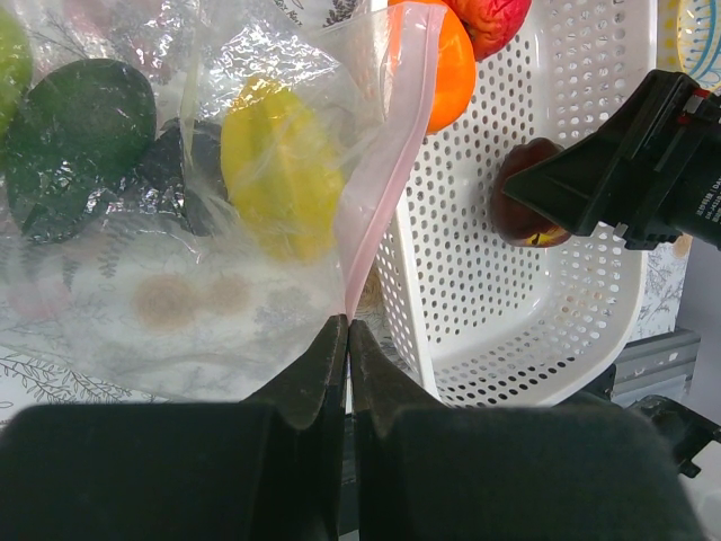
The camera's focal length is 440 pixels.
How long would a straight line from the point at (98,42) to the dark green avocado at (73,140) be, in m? 0.063
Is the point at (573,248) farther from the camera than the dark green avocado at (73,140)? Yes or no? yes
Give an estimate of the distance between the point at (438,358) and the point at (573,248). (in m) 0.169
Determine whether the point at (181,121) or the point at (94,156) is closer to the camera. point at (94,156)
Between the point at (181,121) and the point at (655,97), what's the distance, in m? 0.276
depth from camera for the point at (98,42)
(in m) 0.243
